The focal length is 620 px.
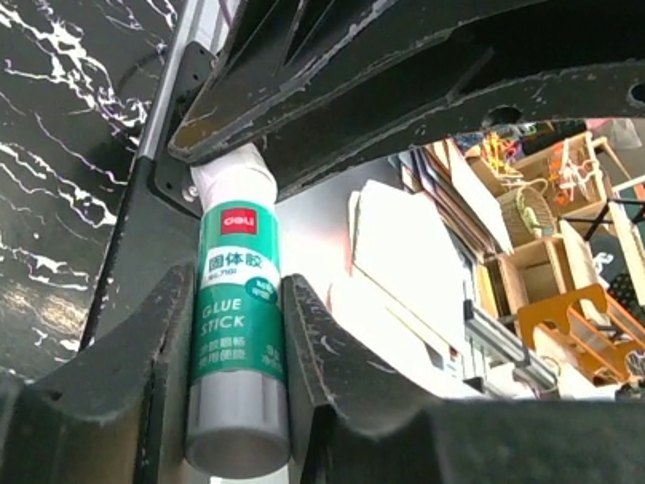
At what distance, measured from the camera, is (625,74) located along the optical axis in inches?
5.65

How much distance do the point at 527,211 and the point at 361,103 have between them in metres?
3.105

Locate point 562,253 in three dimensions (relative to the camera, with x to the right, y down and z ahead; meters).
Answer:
(1.024, 0.043, 2.810)

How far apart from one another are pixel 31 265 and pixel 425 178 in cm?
58.3

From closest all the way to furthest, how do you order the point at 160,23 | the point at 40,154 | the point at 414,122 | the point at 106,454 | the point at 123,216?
the point at 106,454 < the point at 414,122 < the point at 40,154 < the point at 123,216 < the point at 160,23

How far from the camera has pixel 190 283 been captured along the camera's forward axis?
0.422 feet

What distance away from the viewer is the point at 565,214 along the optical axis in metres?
3.457

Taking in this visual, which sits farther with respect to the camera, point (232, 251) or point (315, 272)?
point (315, 272)

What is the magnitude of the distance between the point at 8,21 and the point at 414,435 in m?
0.507

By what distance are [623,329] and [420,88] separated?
265.4cm

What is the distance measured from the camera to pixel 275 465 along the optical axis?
4.40 inches

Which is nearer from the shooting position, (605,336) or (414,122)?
(414,122)

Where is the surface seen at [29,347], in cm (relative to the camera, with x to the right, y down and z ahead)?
(-18.2, 6.6, 37.3)

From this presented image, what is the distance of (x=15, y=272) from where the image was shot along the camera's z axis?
38.1cm

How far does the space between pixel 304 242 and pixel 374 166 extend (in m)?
0.230

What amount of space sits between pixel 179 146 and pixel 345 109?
46 millimetres

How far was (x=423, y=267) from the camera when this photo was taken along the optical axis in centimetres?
80.3

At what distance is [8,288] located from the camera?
0.375 meters

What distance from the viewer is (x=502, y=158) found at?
11.854 feet

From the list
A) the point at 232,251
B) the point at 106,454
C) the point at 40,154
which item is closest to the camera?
the point at 106,454

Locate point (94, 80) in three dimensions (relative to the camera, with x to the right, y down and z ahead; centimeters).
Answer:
(-19.0, -13.5, 49.6)

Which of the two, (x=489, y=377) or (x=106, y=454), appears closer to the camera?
(x=106, y=454)

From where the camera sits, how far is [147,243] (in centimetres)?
47.7
